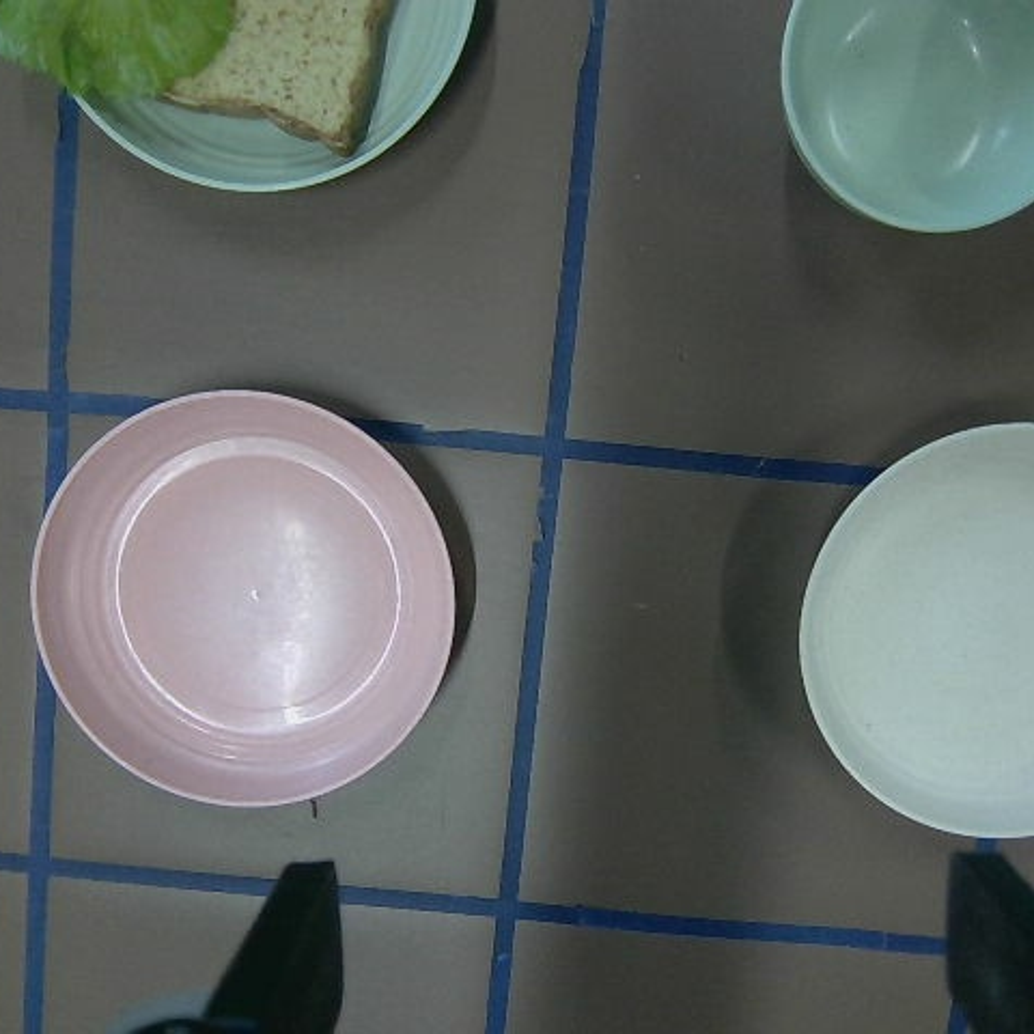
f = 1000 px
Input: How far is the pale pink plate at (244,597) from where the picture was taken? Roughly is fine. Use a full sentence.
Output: Relative to the camera, the pale pink plate at (244,597) sits at a depth of 50 centimetres.
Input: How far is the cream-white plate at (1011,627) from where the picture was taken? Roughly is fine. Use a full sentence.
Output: Relative to the camera, the cream-white plate at (1011,627) sits at a depth of 49 centimetres.
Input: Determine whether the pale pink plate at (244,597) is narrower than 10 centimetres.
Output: no
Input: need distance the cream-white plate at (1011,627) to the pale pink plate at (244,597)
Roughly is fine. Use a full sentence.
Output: The distance of the cream-white plate at (1011,627) from the pale pink plate at (244,597) is about 38 centimetres.
